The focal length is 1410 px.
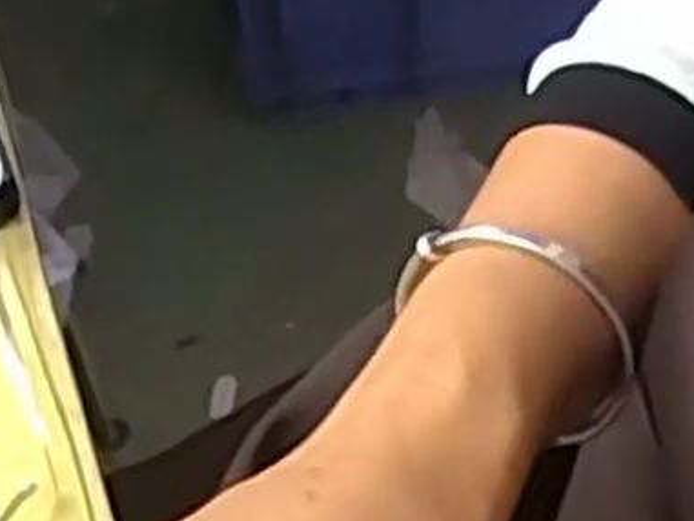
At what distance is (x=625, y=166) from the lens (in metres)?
0.338

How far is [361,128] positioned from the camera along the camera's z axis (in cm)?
130.6

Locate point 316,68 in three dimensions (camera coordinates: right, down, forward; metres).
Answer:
(-0.028, -0.173, 1.272)

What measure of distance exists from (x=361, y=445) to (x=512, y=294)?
0.176 ft

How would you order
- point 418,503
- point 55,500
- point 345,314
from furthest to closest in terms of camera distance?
1. point 345,314
2. point 55,500
3. point 418,503

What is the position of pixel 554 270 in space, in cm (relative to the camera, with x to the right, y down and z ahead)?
(4.5, 0.2, 30.4)

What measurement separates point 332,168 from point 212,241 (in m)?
0.129

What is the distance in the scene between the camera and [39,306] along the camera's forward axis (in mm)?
436

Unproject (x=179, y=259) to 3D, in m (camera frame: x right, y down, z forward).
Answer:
(-0.150, -0.001, 1.273)

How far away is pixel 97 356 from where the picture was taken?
48.19 inches

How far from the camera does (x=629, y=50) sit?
1.231 feet

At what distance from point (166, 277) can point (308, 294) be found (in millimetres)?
130

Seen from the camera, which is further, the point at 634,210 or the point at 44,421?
the point at 44,421

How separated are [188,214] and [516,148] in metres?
0.958

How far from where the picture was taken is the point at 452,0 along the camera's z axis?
4.070 feet

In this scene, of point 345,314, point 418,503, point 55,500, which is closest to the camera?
point 418,503

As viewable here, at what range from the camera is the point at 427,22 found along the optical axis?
1255 millimetres

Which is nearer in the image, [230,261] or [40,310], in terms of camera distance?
[40,310]

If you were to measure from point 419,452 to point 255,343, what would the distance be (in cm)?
98.3

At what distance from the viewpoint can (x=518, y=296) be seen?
28.8 centimetres

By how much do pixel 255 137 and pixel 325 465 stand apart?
3.636ft

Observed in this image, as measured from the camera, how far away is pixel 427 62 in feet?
4.204

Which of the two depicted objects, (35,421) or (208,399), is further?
(208,399)
